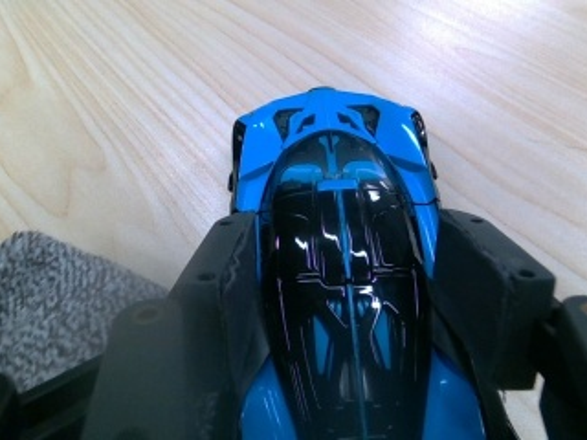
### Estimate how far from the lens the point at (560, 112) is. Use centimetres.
16.2 centimetres or so.

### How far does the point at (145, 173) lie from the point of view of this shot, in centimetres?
Depth: 16.3 centimetres.

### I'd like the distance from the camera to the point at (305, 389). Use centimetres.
7.7 centimetres, roughly.

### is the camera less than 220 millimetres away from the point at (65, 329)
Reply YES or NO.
YES

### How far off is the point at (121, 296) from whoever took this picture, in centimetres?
Roughly 11.9 centimetres from the viewpoint.

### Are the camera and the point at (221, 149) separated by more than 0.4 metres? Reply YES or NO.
NO

